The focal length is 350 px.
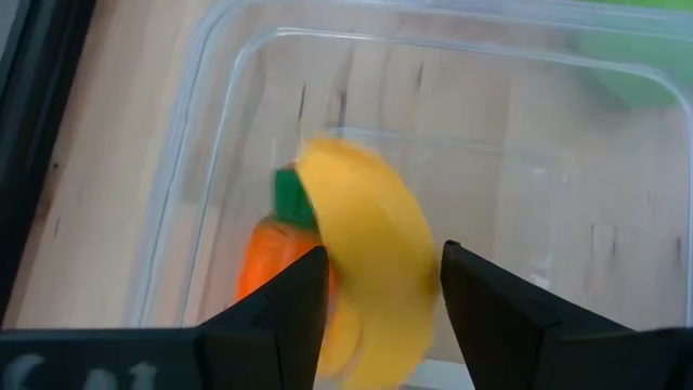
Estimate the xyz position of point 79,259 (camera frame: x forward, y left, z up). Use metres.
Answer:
(0.172, 0.134, -0.030)

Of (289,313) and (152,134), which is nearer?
(289,313)

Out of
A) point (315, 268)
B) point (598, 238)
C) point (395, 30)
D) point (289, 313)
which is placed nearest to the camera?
point (289, 313)

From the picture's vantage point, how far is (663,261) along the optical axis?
15.4cm

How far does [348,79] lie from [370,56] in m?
0.017

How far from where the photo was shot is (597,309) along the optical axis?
0.154 meters

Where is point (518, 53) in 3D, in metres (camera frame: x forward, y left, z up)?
(0.172, -0.083, 0.072)

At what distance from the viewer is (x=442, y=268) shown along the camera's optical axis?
0.336 ft

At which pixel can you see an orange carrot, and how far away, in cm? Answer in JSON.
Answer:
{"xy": [275, 260], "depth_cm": 12.5}

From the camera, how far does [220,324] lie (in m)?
0.060

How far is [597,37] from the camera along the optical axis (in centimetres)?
17.1

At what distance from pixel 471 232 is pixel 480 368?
0.293ft

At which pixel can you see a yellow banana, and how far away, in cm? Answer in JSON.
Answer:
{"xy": [368, 260], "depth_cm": 8.1}

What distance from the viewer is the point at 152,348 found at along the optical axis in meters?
0.035

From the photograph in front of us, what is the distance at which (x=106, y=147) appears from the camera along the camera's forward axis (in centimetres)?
17.9

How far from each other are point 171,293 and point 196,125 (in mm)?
84

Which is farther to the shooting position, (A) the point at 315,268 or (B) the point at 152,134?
(B) the point at 152,134

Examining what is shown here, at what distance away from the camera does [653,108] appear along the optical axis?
0.164m

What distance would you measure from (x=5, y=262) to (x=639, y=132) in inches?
12.20
